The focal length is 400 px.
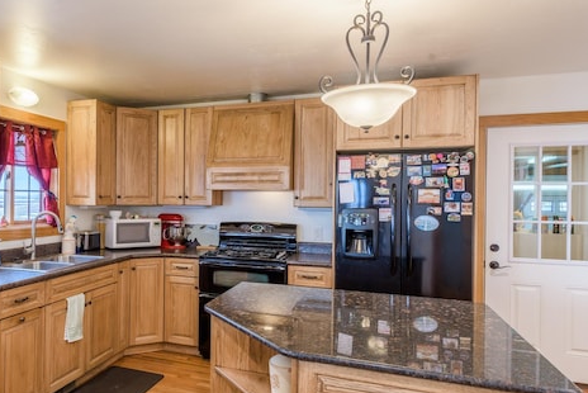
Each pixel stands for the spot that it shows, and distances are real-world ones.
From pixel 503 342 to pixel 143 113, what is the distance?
364 centimetres

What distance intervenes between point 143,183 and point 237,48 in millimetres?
1865

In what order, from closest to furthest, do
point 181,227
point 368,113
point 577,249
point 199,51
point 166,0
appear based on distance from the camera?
point 368,113 → point 166,0 → point 199,51 → point 577,249 → point 181,227

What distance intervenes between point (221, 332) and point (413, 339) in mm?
884

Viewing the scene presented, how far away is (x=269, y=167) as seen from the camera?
3544mm

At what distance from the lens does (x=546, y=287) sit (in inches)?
131

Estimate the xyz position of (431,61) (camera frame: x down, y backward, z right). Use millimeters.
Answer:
(-973, -3051, 989)

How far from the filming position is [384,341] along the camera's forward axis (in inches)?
56.8

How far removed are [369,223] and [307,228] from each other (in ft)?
3.01

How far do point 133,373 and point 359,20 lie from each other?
306 centimetres

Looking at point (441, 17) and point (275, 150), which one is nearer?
point (441, 17)

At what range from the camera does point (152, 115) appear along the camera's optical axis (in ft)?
13.2

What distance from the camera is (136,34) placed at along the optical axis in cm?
250

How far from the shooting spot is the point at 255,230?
3.91 m

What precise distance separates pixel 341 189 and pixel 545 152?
1694 millimetres

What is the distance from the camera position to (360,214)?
3088 mm

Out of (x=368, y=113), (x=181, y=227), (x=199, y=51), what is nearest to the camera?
(x=368, y=113)

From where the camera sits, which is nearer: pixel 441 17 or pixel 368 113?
pixel 368 113

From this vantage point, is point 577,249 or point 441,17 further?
point 577,249

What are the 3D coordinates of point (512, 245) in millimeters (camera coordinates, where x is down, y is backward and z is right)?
(413, -3413, 1797)

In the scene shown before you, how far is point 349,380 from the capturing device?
130 centimetres

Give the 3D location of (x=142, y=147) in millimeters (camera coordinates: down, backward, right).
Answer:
(-486, -3957, -1530)

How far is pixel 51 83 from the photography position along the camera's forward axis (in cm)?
345
